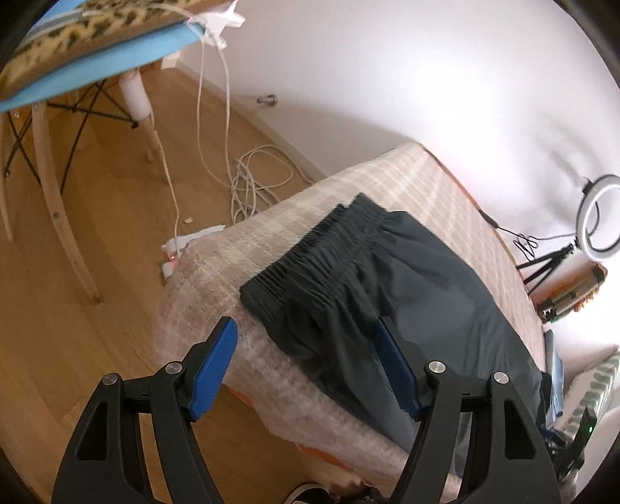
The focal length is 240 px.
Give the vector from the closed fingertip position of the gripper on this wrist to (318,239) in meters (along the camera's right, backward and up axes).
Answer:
(0.007, -0.009, 0.044)

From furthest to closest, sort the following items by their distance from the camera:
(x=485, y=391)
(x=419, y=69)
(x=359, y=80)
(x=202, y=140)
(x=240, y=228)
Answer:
(x=202, y=140)
(x=359, y=80)
(x=419, y=69)
(x=240, y=228)
(x=485, y=391)

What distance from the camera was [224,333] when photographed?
0.10 meters

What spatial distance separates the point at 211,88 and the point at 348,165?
0.71 meters

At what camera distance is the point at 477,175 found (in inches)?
18.88

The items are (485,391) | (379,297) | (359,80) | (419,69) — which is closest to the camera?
(485,391)

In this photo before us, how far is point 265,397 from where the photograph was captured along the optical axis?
4.77 inches

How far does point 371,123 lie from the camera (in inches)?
22.62

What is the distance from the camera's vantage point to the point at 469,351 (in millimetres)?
162

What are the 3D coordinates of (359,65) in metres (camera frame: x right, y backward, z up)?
(0.145, -0.488, 0.524)

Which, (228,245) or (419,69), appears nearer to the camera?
(228,245)

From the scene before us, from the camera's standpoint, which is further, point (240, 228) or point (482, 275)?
point (482, 275)

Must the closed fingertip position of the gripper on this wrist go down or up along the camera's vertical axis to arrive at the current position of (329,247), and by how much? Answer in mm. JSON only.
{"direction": "up", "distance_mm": 40}

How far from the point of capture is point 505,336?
209mm

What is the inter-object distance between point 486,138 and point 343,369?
2.087 feet

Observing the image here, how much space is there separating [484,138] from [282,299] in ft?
2.07

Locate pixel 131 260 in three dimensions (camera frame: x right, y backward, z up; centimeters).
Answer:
(-36.2, -39.4, -0.9)

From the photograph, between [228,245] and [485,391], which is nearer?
[485,391]

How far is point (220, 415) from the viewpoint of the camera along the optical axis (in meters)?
0.36

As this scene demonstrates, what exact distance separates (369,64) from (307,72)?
7.90 inches

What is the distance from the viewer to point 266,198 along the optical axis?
624 millimetres

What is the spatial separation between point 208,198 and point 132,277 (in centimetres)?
26.7

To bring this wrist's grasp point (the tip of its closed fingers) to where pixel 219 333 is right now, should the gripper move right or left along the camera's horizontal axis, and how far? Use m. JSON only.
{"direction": "left", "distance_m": 0.037}

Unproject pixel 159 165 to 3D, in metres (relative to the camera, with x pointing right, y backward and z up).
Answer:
(-0.396, -0.518, 0.244)

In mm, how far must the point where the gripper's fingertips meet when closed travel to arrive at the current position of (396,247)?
72

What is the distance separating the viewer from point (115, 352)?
0.30 m

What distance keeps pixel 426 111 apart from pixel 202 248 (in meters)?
0.62
